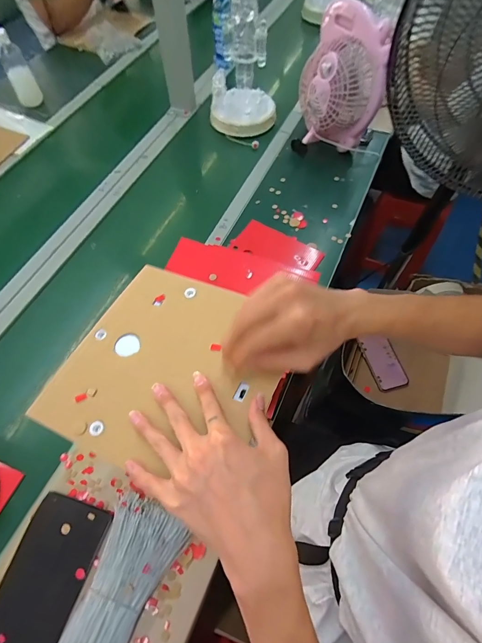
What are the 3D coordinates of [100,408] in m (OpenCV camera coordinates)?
(-0.139, 0.089, 0.317)

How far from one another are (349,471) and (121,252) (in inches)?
33.19

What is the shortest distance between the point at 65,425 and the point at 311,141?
1.08 meters

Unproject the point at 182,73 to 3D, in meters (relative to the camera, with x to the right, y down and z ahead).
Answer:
(-0.194, -0.808, 1.222)

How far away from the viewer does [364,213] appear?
1956mm

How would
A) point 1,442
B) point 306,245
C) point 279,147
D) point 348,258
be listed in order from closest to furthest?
point 1,442 < point 306,245 < point 279,147 < point 348,258

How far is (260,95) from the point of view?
1136mm

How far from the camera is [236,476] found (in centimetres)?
22.4

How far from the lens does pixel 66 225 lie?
977mm

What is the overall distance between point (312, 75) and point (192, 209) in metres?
0.48

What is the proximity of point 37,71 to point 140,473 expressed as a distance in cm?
202.9

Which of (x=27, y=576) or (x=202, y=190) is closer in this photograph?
(x=27, y=576)

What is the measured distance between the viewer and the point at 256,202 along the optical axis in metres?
0.99

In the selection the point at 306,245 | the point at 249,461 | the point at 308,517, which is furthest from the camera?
the point at 306,245

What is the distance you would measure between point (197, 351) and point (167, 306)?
76 mm

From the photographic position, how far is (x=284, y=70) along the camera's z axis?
1.98 m

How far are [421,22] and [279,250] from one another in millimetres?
460

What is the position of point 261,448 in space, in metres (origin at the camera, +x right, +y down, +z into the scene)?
(0.016, 0.102, 0.248)

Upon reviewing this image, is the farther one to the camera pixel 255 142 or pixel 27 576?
pixel 255 142

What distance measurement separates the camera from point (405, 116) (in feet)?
2.00

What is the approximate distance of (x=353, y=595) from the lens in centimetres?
28.2

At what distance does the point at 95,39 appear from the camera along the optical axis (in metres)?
1.48

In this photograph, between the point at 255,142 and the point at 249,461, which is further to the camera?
the point at 255,142
